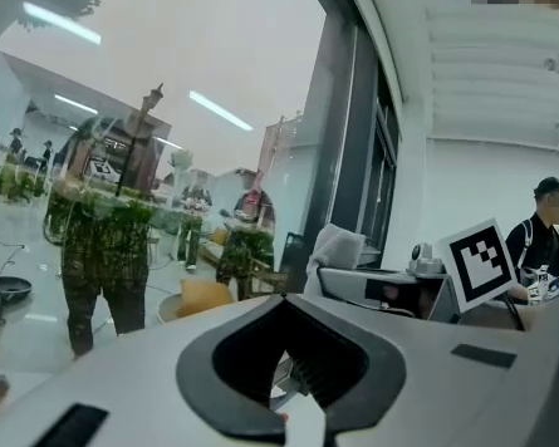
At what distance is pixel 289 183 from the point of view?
0.81 metres

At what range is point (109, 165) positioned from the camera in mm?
385

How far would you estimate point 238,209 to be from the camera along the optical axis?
66.5 centimetres

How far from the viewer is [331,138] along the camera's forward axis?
0.81m

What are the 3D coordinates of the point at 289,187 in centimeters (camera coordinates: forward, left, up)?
(81.2, -4.4, 15.6)

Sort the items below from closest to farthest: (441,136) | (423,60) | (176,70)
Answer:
(176,70), (423,60), (441,136)

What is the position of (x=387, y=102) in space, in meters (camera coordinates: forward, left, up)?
(1.060, -0.762, 0.833)

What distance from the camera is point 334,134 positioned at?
80.3cm

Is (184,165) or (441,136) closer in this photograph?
(184,165)

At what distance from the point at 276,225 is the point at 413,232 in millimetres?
1186

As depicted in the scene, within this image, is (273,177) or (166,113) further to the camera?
(273,177)

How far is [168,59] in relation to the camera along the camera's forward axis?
415 millimetres

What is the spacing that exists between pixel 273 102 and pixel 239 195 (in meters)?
0.43

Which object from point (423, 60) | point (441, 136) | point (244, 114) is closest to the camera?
point (244, 114)

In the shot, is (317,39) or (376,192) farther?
(376,192)

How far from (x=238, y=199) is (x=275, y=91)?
0.51 meters

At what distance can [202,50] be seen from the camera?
0.47 meters

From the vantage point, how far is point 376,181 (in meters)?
1.20

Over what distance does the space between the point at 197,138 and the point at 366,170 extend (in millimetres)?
647

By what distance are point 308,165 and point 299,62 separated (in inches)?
21.11

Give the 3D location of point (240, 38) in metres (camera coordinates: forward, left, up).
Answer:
(0.533, 0.153, 0.721)

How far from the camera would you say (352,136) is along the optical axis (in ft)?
2.48

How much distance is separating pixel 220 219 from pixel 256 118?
421mm
